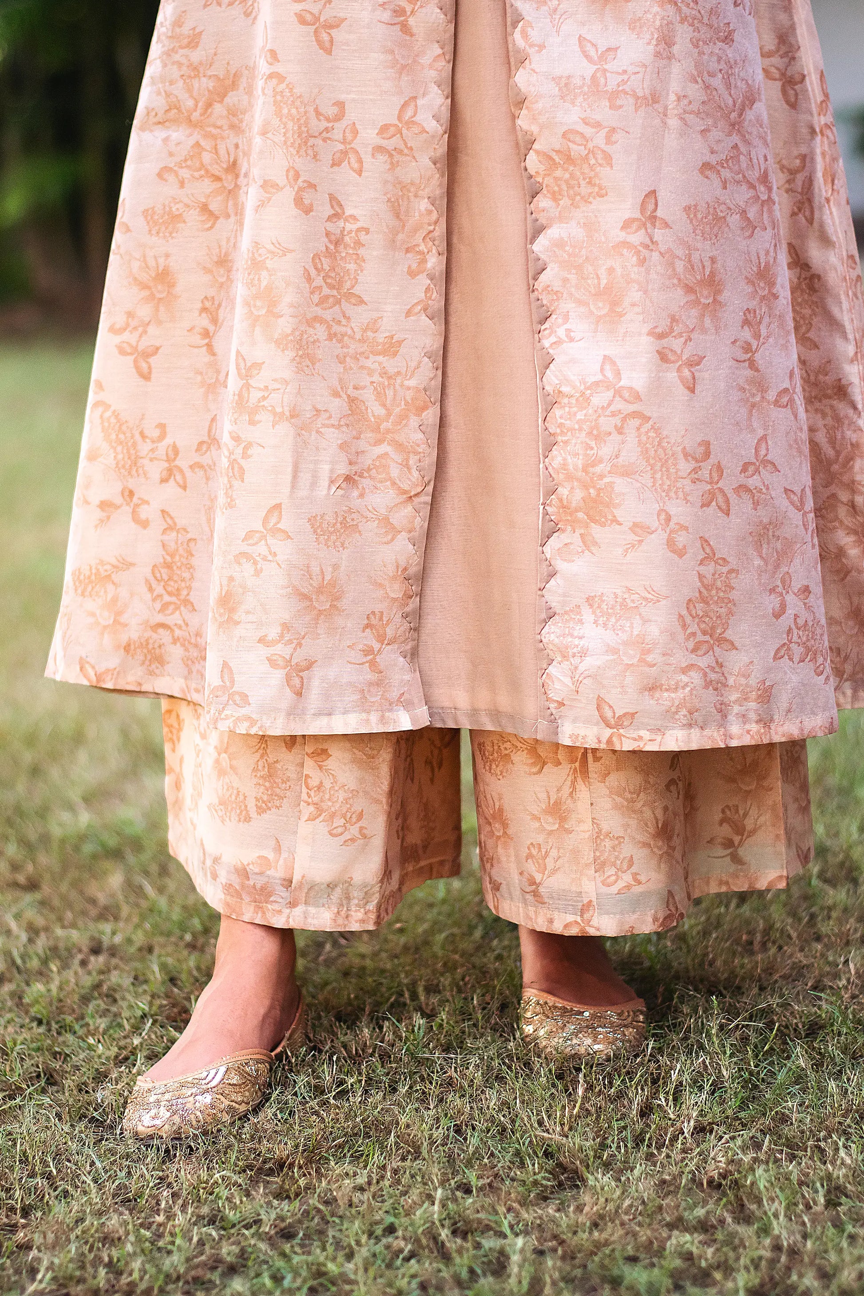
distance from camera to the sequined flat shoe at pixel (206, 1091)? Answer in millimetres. about 1266 millimetres
